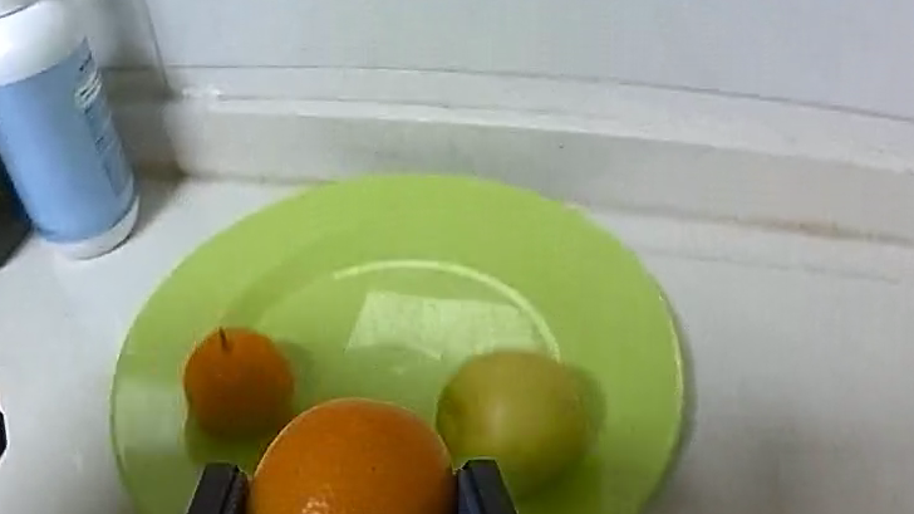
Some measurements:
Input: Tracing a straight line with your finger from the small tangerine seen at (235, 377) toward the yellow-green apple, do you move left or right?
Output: right
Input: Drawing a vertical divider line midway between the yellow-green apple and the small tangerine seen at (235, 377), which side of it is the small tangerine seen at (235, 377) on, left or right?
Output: left
